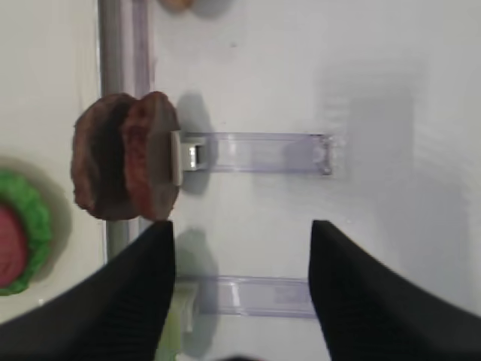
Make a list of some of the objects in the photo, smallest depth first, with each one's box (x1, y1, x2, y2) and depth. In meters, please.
brown toy patty: [122, 92, 180, 220]; 0.224 m
brown toy patty: [71, 94, 138, 220]; 0.232 m
orange round object: [0, 205, 28, 288]; 0.294 m
clear plastic strip: [186, 133, 332, 175]; 0.306 m
clear plastic strip: [178, 277, 316, 319]; 0.322 m

